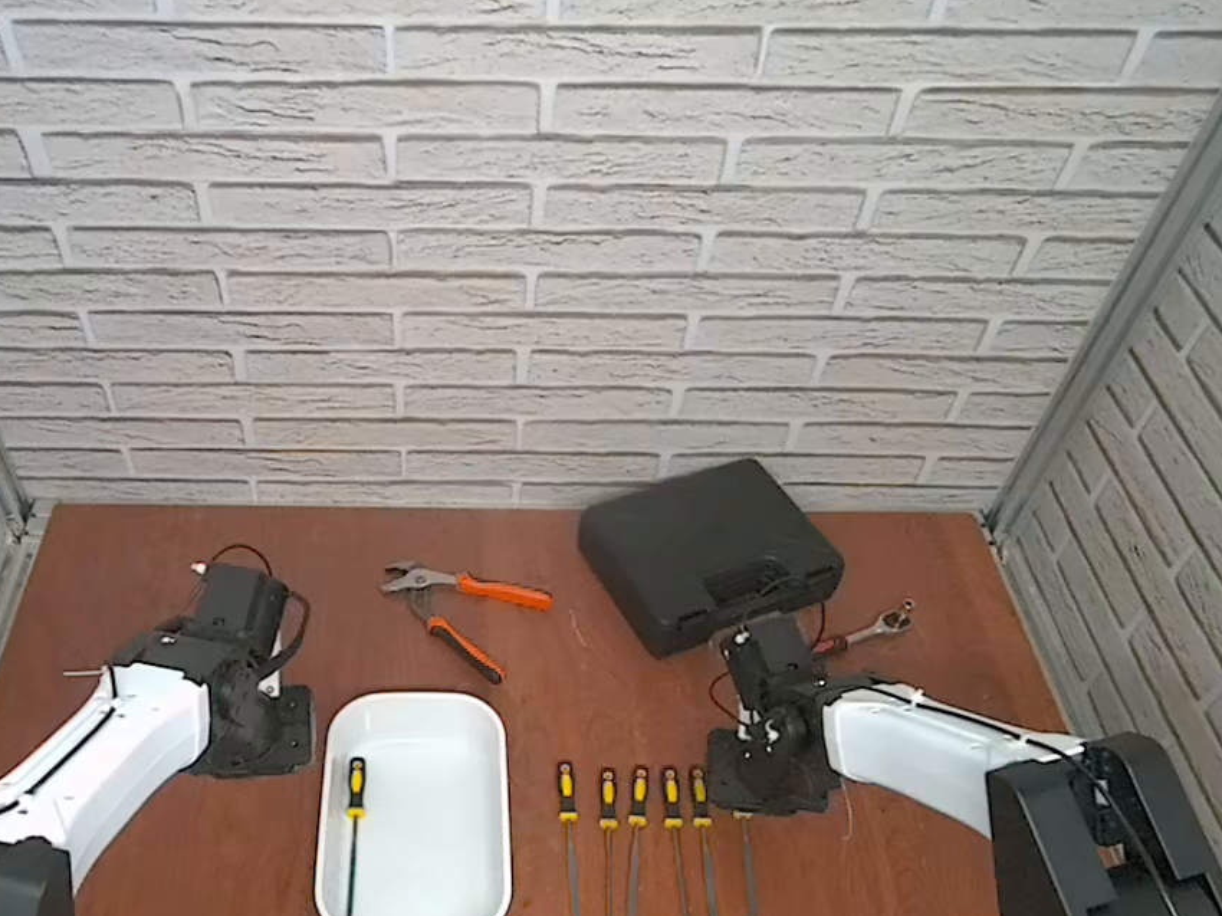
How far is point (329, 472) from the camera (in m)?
1.236
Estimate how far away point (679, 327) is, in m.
1.084
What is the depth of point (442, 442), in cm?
119.7
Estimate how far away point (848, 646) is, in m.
1.105
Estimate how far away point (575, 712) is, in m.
1.062
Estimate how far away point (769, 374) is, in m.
1.128
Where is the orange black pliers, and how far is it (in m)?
(419, 581), 1.150 m
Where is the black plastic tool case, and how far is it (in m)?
(686, 558), 1.127 m
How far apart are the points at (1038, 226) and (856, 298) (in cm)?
17.0
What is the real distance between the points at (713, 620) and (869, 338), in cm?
34.0
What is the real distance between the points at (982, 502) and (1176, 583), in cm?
30.5
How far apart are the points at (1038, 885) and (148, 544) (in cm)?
97.2
